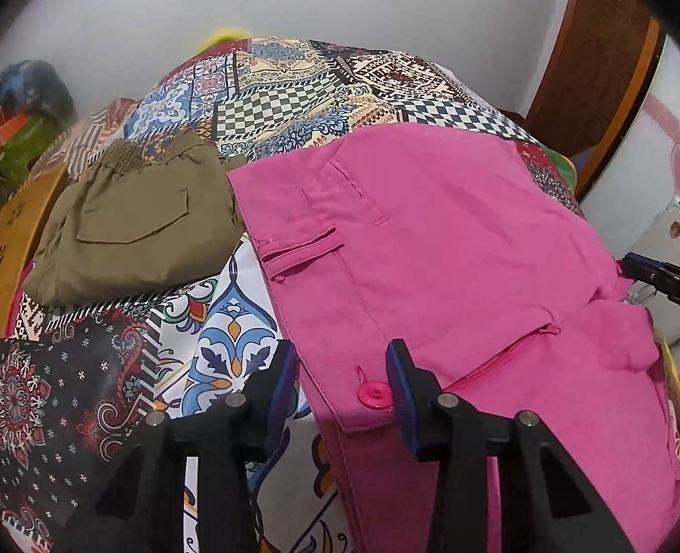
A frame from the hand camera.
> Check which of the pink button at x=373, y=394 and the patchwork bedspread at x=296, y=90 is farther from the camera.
The patchwork bedspread
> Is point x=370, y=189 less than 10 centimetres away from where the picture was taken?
No
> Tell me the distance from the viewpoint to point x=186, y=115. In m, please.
0.340 metres
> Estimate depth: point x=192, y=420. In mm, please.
66 millimetres
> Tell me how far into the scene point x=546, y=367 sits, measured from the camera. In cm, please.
11.3 centimetres
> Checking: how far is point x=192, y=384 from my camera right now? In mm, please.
118 millimetres
